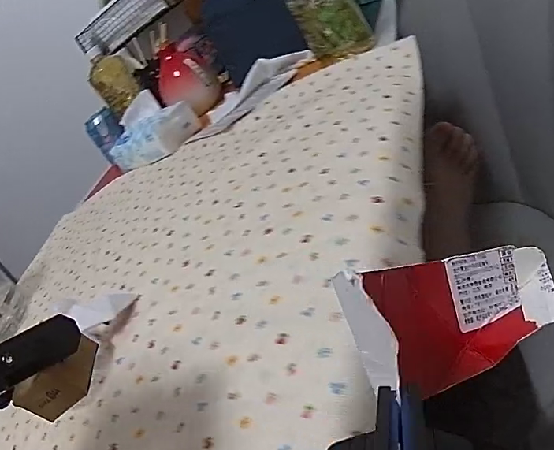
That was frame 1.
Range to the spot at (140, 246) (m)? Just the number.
0.511
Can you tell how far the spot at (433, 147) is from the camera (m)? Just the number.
0.613
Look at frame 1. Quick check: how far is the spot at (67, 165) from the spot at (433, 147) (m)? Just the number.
1.220
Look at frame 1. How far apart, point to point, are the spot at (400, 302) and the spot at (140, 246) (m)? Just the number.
0.416
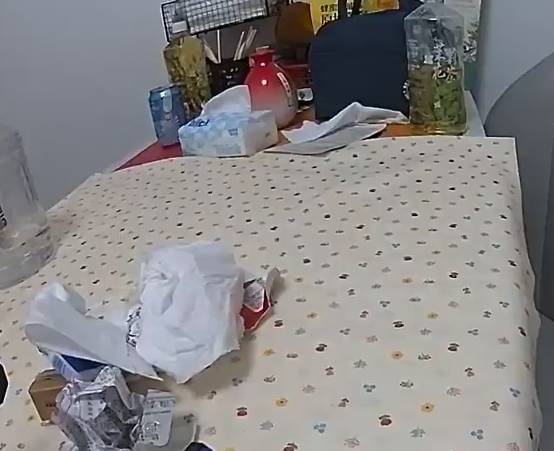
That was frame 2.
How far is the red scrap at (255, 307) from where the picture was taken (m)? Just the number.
0.383
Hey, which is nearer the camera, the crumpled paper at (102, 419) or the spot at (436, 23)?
crumpled paper at (102, 419)
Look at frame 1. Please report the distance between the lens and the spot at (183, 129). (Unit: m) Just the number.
0.737
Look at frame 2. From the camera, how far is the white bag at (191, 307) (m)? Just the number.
0.312
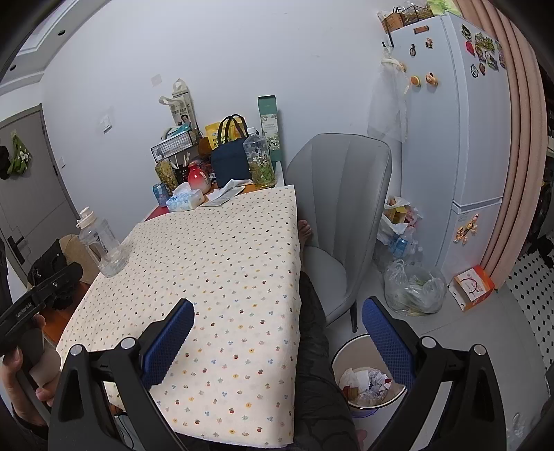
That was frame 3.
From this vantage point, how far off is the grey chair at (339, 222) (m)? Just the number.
0.743
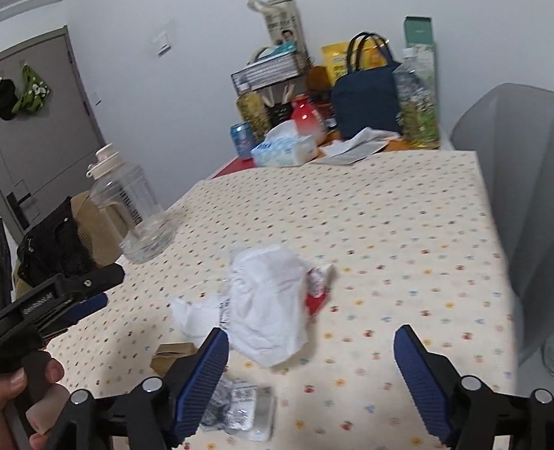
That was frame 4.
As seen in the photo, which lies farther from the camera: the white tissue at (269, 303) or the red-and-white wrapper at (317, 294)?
red-and-white wrapper
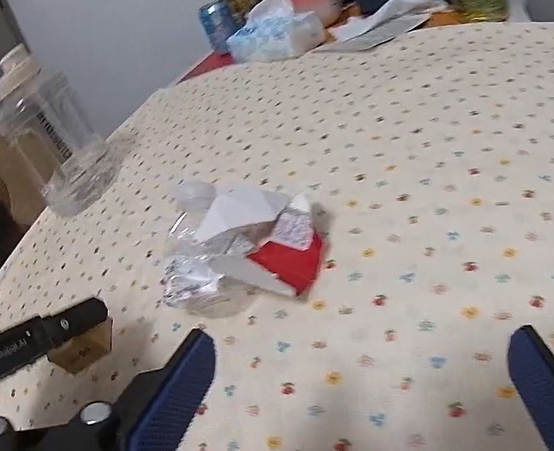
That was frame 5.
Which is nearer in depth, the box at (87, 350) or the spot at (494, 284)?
spot at (494, 284)
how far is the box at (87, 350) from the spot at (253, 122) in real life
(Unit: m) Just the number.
0.317
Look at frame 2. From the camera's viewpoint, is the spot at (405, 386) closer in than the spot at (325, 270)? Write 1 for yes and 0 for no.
1
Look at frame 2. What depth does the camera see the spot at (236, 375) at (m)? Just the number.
0.322
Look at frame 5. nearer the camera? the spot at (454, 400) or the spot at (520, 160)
spot at (454, 400)
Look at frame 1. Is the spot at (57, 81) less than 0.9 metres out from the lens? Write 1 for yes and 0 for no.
0
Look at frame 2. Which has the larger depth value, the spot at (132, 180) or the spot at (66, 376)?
spot at (132, 180)
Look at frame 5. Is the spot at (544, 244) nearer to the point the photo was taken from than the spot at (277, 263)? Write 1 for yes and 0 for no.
1
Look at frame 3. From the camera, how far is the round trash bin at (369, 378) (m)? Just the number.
0.609
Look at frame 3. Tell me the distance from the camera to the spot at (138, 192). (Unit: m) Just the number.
1.229
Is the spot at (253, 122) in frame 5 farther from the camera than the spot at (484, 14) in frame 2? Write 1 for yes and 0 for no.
0
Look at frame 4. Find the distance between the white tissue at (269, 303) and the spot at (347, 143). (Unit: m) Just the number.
0.555
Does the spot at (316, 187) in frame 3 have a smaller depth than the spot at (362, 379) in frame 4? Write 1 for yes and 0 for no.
0
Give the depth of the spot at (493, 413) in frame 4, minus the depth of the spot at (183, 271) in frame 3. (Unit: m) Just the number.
-0.435
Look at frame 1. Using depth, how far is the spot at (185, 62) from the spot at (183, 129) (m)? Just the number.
0.150
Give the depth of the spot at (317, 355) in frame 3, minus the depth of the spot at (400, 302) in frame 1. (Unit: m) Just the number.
0.269
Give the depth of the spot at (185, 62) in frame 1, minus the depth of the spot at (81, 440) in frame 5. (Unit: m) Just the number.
0.734
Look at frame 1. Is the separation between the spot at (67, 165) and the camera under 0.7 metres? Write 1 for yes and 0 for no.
0
